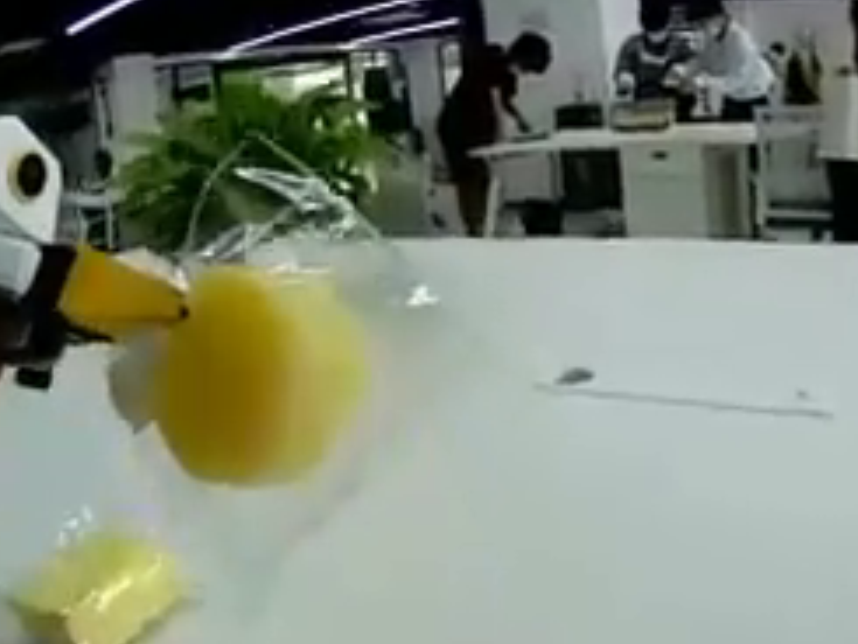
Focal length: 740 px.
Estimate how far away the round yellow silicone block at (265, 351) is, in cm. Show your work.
True size ≈ 7.3 cm
Edge pixels: (243, 483), (278, 276)
Apparent size = √((278 − 243)² + (483 − 276)²) = 210 px
Distance from the camera = focal length × true size ÷ apparent size = 740 × 7.3 ÷ 210 = 25.7 cm
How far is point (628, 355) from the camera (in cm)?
74.3
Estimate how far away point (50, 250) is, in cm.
25.2
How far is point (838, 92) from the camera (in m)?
2.256
